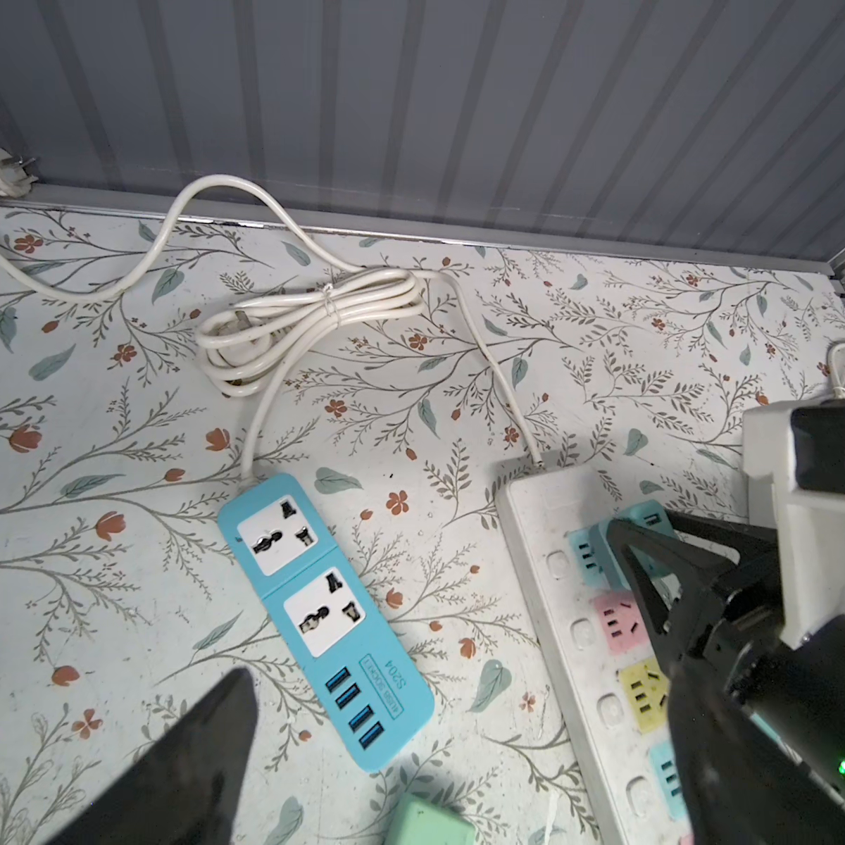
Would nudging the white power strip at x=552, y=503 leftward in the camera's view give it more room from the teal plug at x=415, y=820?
No.

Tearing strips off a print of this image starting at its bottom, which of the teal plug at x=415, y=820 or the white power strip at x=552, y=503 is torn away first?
The teal plug.

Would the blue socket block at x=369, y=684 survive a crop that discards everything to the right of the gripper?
Yes.

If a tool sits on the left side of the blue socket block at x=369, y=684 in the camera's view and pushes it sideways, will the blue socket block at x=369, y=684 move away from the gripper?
No.

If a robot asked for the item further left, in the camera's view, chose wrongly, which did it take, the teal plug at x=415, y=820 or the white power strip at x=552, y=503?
The white power strip.

